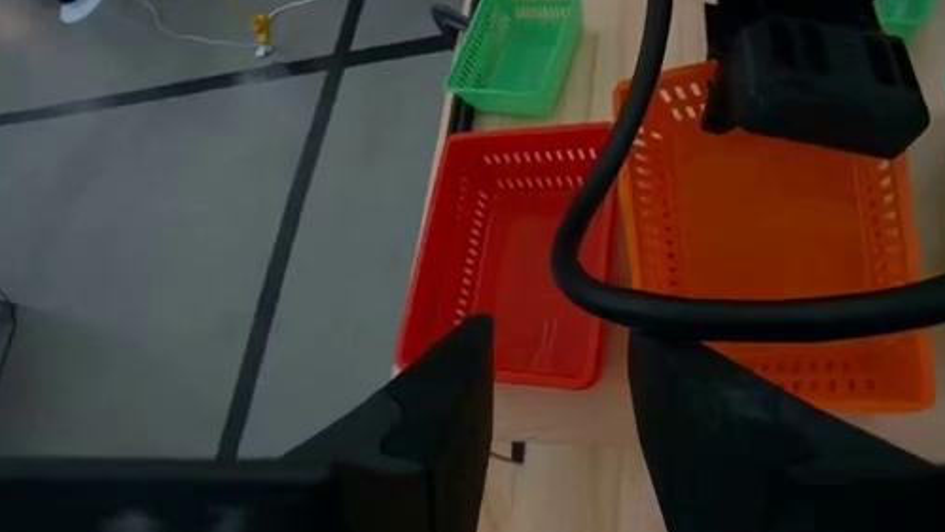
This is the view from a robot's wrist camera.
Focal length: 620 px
**Question:** how far forward must the claw go to be level with the red basket at pixel (510, 254)
**Answer:** Something like 28.0 centimetres.

**Question:** What left-right shift would put the TCP in line with the red basket at pixel (510, 254)?
**Answer:** Looks like 1.4 centimetres left.

